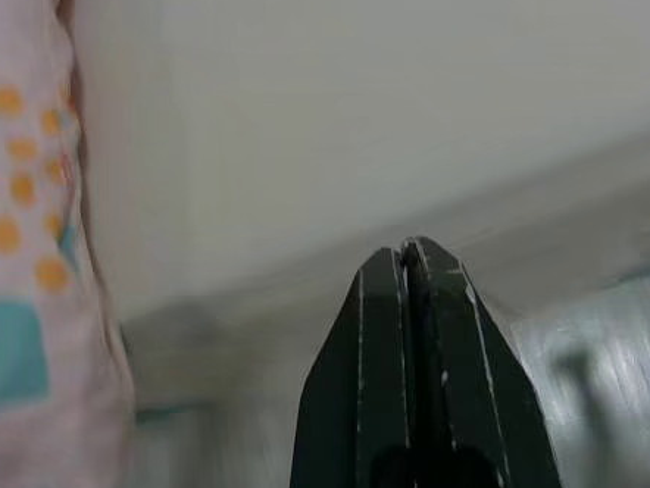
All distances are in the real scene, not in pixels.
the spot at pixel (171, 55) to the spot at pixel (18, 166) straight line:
4.4 in
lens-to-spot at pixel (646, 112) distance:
11.7 in
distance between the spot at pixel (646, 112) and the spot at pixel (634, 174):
1.3 in
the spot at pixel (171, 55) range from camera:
14.6 in
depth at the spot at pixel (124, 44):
15.2 in
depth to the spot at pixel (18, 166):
12.8 in
